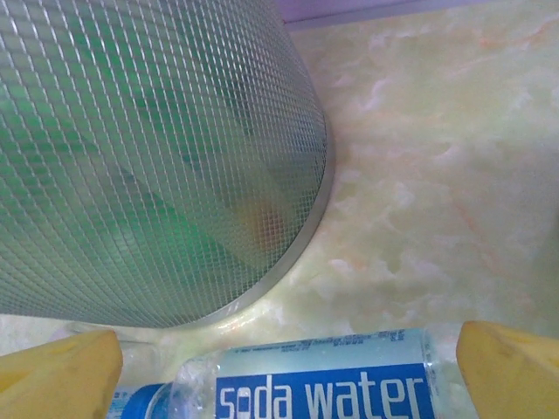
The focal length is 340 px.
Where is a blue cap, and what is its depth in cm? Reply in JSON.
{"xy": [142, 403], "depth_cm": 14.5}
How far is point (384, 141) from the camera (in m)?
0.20
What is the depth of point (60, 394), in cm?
7.2
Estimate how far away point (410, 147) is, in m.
0.20
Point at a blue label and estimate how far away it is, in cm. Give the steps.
Position in the image: (393, 390)
Opposite edges: (217, 391), (429, 391)
Size in the image = 429 - 217 = 212 px
Actual size ≈ 7.4 cm
Depth = focal length × actual size / size in the image = 340 × 7.4 / 212 = 11.9 cm
